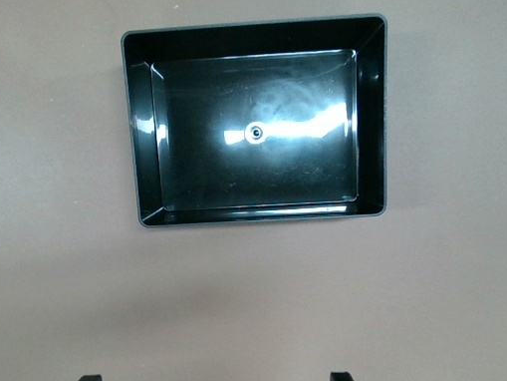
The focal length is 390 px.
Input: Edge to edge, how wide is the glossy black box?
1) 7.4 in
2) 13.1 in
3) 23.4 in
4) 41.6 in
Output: 2
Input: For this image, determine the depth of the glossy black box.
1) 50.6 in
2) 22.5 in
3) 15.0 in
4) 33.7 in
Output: 2
